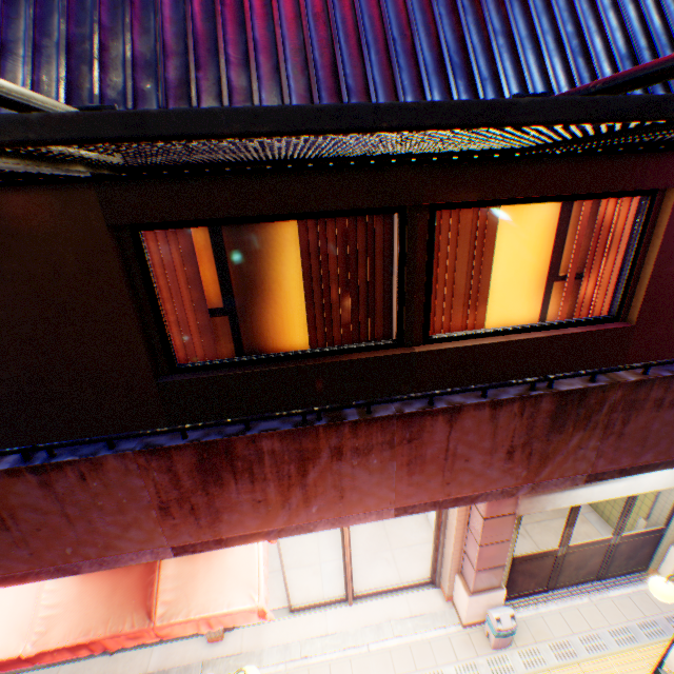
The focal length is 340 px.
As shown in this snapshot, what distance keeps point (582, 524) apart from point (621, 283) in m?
6.04

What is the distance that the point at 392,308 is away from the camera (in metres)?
4.20

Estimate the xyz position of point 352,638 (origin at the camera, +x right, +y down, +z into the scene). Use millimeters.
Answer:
(261, 5166, 5770)

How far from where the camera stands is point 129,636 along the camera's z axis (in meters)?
3.78

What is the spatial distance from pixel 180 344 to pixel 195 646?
18.4 feet

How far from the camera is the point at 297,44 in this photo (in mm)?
2012

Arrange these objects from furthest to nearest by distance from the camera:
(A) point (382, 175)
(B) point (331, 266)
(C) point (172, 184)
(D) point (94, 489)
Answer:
(B) point (331, 266)
(A) point (382, 175)
(C) point (172, 184)
(D) point (94, 489)

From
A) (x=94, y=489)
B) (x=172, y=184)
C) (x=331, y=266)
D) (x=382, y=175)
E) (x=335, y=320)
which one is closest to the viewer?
(x=94, y=489)

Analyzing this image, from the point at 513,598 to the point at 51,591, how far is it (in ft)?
23.5

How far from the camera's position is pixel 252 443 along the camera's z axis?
260 cm

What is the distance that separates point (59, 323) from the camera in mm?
3316

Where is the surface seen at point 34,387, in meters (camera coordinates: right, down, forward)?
(-3.17, 0.52, 3.52)

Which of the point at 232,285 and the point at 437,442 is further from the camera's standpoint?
the point at 232,285

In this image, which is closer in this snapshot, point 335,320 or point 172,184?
point 172,184

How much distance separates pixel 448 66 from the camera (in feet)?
6.75

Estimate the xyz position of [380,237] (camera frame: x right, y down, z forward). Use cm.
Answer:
(50, -113, 382)

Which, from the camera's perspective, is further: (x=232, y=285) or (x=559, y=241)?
(x=559, y=241)

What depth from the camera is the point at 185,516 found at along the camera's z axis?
110 inches

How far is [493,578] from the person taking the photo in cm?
549

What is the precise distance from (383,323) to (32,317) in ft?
12.0

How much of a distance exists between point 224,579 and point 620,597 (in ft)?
23.2

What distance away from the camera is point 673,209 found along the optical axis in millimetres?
3836

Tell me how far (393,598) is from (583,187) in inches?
284
